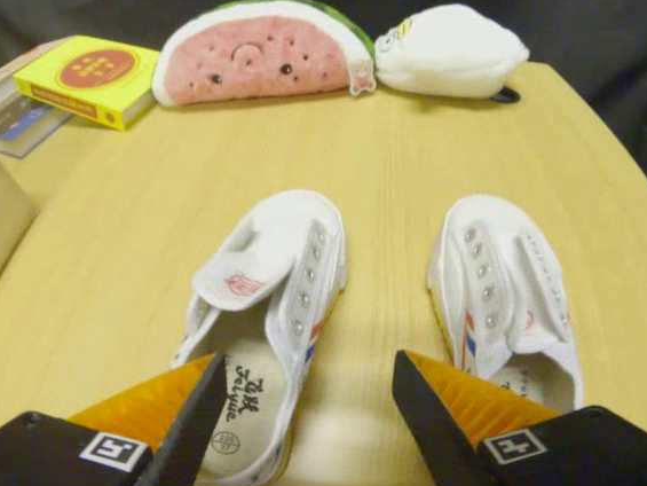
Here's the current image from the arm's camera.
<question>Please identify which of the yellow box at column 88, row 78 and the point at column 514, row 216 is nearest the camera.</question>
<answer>The point at column 514, row 216, I think.</answer>
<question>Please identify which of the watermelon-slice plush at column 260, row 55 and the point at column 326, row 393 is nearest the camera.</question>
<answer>The point at column 326, row 393, I think.</answer>
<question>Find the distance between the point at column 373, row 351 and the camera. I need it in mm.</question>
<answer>Roughly 221 mm.</answer>
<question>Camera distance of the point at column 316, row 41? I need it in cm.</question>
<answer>I'd say 38.1 cm.</answer>
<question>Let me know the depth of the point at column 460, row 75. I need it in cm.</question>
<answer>Approximately 37.7 cm.</answer>
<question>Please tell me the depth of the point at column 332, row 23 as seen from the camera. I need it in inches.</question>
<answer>14.7 in, roughly.</answer>
